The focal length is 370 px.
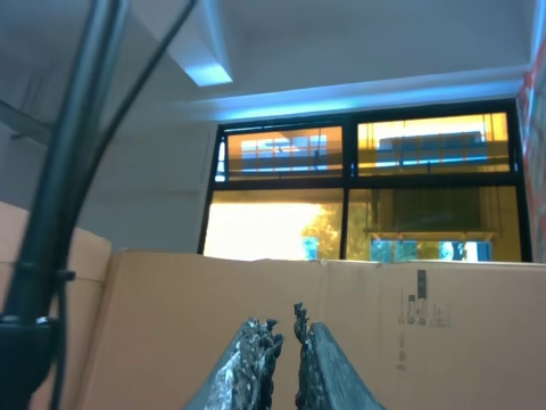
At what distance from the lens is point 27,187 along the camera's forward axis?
3584mm

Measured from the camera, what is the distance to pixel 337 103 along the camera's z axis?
2.701m

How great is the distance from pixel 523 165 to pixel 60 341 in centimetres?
278.2

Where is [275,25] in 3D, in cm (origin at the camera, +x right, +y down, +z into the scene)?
(2.6, -138.6, 284.3)

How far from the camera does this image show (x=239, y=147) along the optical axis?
3.144m

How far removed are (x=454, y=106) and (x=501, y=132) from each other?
360 mm

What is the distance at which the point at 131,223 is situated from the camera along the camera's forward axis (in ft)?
10.234

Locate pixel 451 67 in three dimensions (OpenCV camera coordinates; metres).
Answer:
(1.116, -0.858, 2.242)

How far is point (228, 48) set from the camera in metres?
2.828

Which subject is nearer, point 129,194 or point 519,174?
point 519,174

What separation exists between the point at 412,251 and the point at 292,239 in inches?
33.44

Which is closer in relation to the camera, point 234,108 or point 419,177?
point 419,177

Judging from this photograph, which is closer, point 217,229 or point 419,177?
point 419,177

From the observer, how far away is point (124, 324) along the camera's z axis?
1.146m

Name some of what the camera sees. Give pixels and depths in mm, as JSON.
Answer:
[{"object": "black stand", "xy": [43, 228], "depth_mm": 168}]

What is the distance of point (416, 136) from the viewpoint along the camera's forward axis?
2.635 m

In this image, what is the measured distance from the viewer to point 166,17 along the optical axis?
2.397 m

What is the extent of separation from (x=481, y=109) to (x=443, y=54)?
52.7 centimetres
